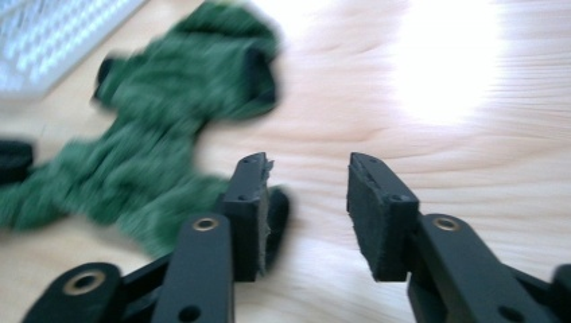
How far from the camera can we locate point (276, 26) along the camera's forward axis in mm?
312

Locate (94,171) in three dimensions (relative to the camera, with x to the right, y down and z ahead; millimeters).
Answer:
(-122, 7, 187)

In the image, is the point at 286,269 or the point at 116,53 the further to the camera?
the point at 116,53

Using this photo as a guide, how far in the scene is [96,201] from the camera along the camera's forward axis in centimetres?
18.1

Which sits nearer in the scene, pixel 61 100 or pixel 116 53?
pixel 61 100

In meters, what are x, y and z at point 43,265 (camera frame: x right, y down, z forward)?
(-0.156, 0.068, 0.187)

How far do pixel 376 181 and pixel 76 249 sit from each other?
0.659ft

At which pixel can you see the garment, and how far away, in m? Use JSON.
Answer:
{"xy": [162, 127], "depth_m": 0.209}

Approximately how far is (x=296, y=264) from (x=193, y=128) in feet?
0.41

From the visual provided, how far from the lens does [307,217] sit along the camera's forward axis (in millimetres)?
165

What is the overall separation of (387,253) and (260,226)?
0.110 feet

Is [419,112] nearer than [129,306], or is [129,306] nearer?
[129,306]

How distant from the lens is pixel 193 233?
67mm

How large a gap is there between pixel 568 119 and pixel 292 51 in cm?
20.3

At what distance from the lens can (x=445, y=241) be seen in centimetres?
6.2

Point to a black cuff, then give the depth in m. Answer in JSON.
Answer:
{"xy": [278, 207], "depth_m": 0.160}

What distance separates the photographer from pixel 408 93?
20.6 cm

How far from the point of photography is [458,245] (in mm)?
61

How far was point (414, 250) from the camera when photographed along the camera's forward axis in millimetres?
72
